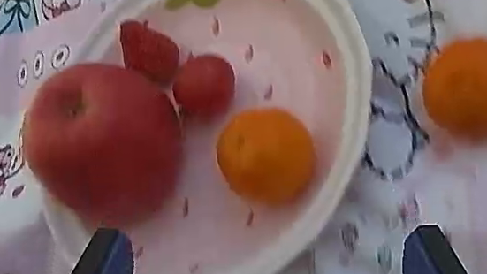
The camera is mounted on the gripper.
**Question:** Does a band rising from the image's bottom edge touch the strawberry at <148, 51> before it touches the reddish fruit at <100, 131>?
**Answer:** No

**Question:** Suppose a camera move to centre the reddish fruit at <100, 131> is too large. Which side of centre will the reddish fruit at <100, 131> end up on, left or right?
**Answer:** Right

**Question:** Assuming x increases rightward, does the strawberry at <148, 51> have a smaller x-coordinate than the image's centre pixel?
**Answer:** Yes

